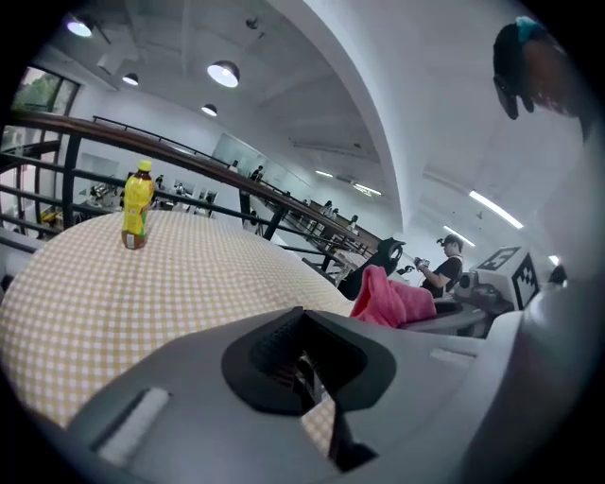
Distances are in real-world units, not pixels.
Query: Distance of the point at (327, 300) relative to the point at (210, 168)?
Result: Around 34.6 in.
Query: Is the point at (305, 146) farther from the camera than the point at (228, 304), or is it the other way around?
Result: The point at (305, 146).
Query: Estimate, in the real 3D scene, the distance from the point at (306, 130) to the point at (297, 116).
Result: Around 32.0 in.
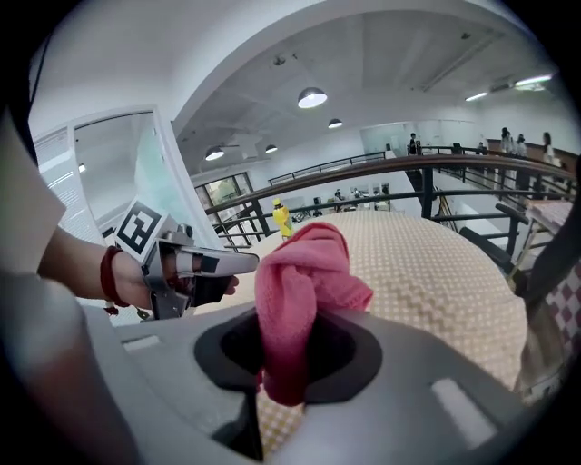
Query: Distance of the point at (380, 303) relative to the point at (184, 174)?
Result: Around 80.3 in.
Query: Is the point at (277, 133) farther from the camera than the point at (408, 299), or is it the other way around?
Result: The point at (277, 133).
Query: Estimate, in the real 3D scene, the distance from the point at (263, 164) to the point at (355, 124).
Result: Around 210.8 in.
